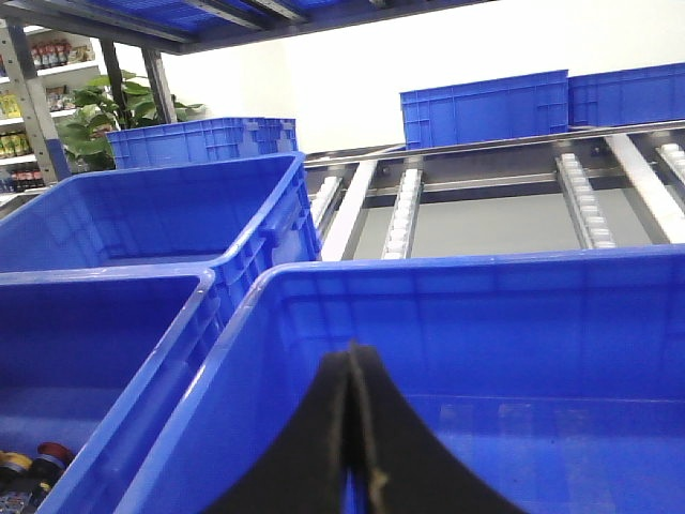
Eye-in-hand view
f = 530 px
Please tell me the depth of the spot at [196, 414] as seen from the camera. In inches, please. No need to be exact.
Answer: 14 inches
Please tell me the depth of the spot at [109, 17] as seen from the camera. In inches, please. No need to be exact.
Answer: 65 inches
Please tell me the depth of the box at [482, 311] as seen from the camera. In inches, please. No need to be exact.
Answer: 19 inches
Please tell me the depth of the spot at [408, 371] as seen from the camera. In inches, please. No need to be exact.
Answer: 21 inches
Please tell me the depth of the spot at [96, 450] as seen from the camera. In inches, please. No need to be exact.
Answer: 14 inches
Please tell me the depth of the spot at [115, 329] as seen from the camera. In inches, please. No need to be exact.
Answer: 23 inches
Kindly provide the distance between the spot at [96, 450] and the box at [482, 311]. In inches, please. No need to be exact.
Answer: 13 inches
